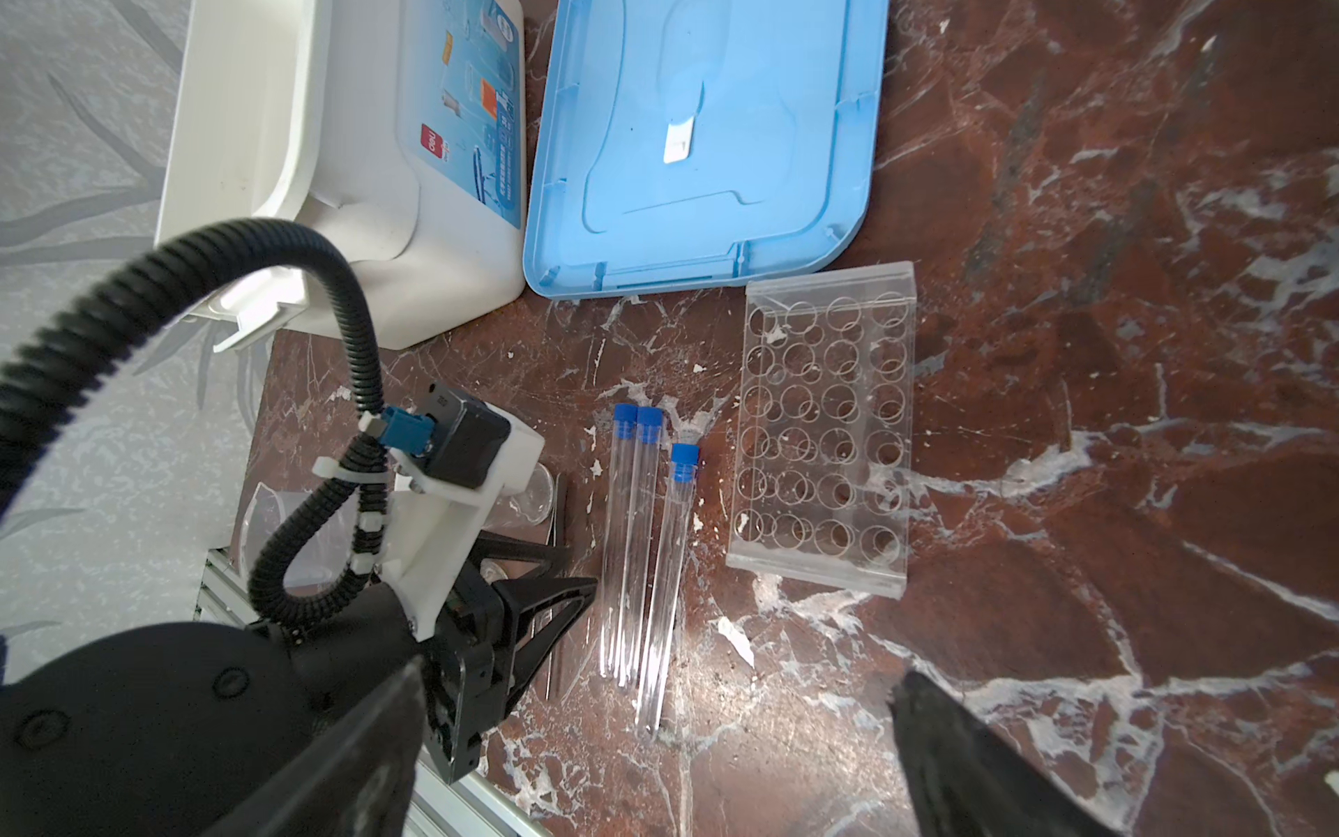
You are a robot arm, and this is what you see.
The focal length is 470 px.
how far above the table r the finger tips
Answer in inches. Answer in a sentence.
I'd estimate 6.6 inches.
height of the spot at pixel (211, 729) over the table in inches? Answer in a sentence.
It's 8.2 inches up.
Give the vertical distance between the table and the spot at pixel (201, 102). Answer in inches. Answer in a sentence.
It's 6.3 inches up.
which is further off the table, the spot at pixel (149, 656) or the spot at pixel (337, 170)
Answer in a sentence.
The spot at pixel (149, 656) is higher.
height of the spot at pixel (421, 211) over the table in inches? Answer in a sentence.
It's 4.0 inches up.
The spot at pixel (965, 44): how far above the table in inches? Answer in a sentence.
Its height is 0.0 inches.
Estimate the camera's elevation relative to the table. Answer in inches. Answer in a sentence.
It's 10.0 inches up.
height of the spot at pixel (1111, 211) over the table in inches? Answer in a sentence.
Its height is 0.0 inches.
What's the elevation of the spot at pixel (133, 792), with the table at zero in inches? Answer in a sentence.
It's 8.6 inches up.
